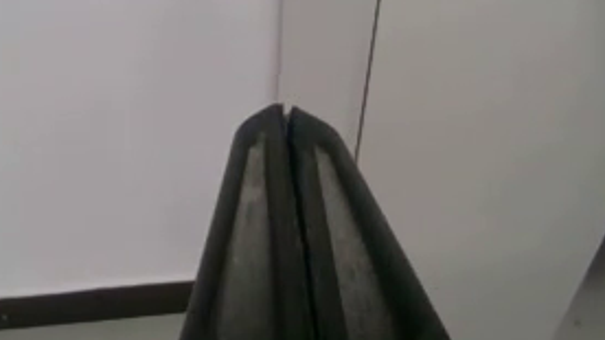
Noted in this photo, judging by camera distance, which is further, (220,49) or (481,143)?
(220,49)

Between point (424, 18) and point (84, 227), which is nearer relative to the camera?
point (424, 18)

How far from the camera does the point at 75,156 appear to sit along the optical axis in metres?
0.69

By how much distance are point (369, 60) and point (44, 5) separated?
1.060ft

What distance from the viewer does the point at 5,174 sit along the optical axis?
2.243ft

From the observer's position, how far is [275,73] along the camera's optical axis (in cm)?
67.4

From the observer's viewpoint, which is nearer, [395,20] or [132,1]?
[395,20]

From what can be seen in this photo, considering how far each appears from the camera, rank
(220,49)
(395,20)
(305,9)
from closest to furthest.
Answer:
1. (395,20)
2. (305,9)
3. (220,49)

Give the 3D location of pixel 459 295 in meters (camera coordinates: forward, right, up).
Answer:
(0.578, 0.120, -0.097)

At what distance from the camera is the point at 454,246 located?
1.744ft

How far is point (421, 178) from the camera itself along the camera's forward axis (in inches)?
18.55

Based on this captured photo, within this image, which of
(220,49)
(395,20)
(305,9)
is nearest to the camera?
(395,20)

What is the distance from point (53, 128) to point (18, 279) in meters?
0.22

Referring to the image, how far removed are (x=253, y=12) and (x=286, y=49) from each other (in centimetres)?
4.8

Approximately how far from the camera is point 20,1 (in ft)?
1.88

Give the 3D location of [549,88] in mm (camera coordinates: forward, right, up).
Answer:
(443, 145, 49)

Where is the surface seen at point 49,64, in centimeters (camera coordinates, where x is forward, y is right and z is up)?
(61.7, -22.6, 9.4)

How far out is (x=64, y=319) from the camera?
831 mm

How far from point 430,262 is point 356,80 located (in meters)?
0.19

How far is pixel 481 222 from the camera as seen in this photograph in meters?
0.52

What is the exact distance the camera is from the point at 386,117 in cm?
42.6

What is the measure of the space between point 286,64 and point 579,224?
263 mm

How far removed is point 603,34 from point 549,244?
18.7 centimetres
